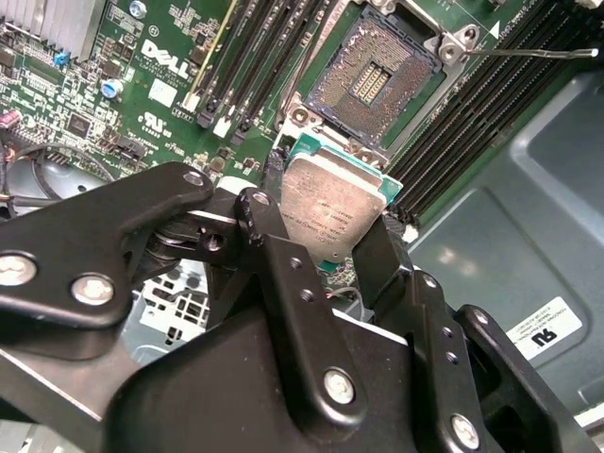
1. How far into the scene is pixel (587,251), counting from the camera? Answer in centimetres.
15.3 cm.
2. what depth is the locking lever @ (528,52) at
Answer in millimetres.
150 mm.
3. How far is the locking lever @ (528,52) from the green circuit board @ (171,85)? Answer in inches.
6.9 in.
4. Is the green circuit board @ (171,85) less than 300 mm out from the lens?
Yes.
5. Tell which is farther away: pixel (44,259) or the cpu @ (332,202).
The cpu @ (332,202).
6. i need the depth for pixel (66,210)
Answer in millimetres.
75 mm.
